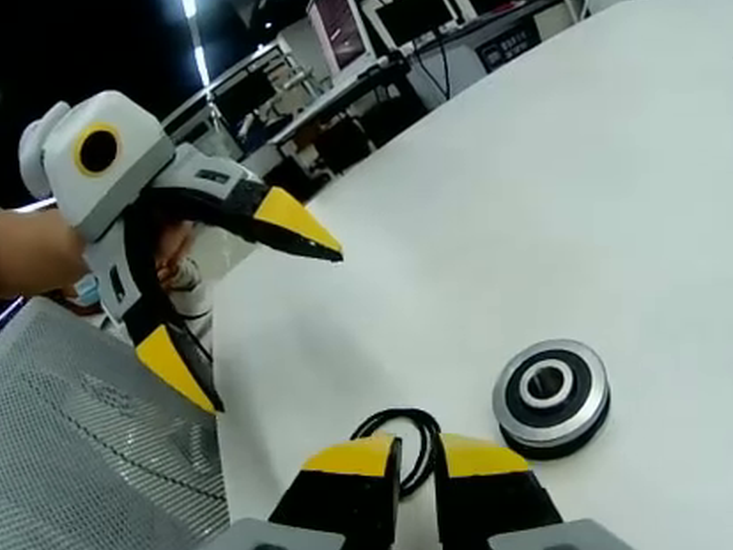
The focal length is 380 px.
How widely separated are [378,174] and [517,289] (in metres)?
0.33

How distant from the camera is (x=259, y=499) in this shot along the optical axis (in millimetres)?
174

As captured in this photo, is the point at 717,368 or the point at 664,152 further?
the point at 664,152

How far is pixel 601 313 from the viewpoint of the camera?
0.458 feet

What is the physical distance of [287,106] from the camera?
3972 mm

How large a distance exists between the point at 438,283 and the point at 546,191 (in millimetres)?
100

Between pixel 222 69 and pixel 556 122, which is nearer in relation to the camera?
pixel 556 122

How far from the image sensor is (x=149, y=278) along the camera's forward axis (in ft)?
0.58

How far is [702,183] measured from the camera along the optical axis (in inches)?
5.62

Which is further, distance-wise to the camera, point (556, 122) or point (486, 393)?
point (556, 122)

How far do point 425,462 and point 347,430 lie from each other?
0.172 ft

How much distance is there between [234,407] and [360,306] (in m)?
0.12

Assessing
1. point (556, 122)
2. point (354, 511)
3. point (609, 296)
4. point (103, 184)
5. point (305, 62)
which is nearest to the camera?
point (354, 511)

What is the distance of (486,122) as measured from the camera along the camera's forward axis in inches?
15.67

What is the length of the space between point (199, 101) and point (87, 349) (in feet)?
17.26

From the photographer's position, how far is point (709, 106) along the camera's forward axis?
17.5cm

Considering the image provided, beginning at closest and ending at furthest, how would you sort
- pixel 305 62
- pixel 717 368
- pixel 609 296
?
pixel 717 368 < pixel 609 296 < pixel 305 62

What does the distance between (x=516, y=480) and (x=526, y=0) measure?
2564mm

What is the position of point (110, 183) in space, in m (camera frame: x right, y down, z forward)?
(-0.142, -0.048, 0.167)

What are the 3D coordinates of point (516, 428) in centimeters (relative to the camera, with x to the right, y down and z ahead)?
(4.9, 5.3, 11.2)

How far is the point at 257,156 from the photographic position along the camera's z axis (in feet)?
11.74

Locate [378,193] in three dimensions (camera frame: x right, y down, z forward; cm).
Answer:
(1.2, -9.1, 41.4)

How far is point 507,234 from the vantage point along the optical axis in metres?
0.22
